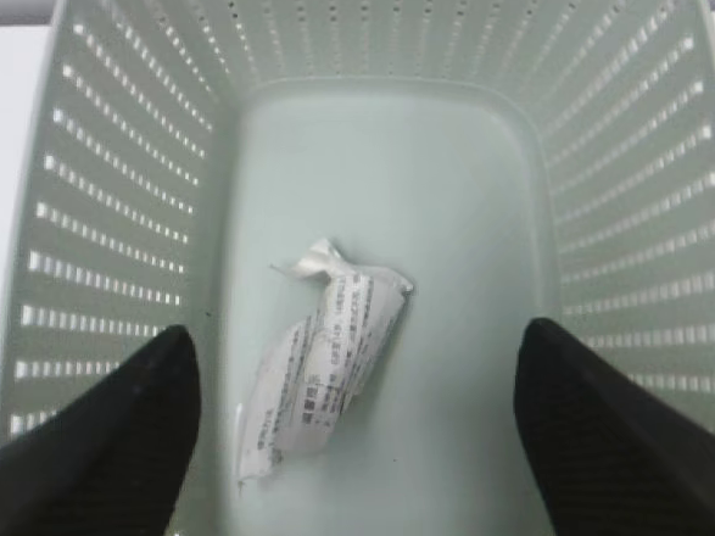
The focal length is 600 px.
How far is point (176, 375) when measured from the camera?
107mm

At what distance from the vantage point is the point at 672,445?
77 mm

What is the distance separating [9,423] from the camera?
0.125 m

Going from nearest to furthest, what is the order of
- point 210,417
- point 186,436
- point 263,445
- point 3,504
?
point 3,504, point 186,436, point 263,445, point 210,417

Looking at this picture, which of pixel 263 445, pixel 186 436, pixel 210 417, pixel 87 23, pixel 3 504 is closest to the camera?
pixel 3 504

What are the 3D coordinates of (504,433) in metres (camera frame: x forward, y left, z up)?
(0.195, -0.048, -0.053)

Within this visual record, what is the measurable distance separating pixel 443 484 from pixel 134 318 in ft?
0.354

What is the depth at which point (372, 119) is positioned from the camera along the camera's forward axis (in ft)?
0.696

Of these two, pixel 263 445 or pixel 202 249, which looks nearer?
pixel 263 445

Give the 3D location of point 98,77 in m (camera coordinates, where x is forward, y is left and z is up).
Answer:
(0.152, 0.066, 0.048)

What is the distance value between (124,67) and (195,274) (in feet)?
0.222

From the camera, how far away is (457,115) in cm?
21.2

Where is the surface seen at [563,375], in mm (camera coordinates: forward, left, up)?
(98, -34, -18)

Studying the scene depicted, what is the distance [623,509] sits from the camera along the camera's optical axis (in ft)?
0.263

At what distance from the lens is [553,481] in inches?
4.17

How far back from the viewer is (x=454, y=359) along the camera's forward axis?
199mm

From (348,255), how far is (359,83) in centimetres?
6.3

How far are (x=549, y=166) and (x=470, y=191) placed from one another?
0.091 feet

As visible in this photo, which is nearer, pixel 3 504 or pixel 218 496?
pixel 3 504

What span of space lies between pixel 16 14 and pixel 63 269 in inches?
6.11

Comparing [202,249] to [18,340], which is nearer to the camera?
[18,340]

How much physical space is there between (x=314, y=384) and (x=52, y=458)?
0.312 feet

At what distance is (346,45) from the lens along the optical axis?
0.648ft
